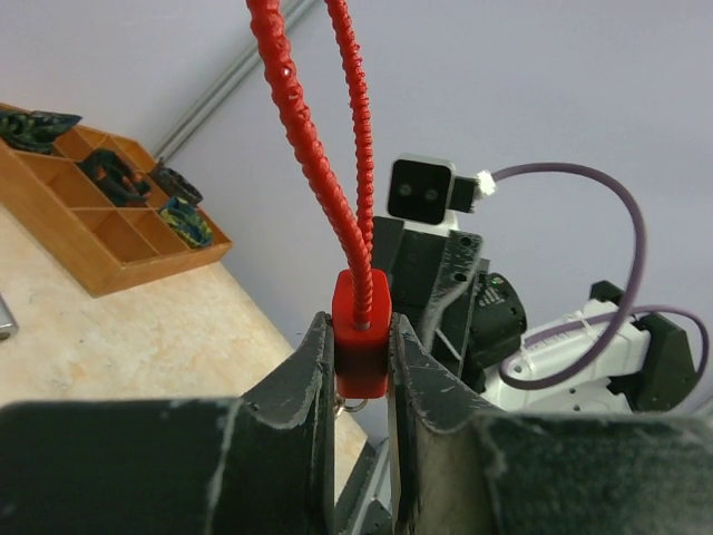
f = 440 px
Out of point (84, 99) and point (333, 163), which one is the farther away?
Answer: point (333, 163)
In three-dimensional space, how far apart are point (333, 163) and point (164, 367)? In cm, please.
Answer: approx. 50.6cm
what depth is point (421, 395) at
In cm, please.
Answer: approx. 7.9cm
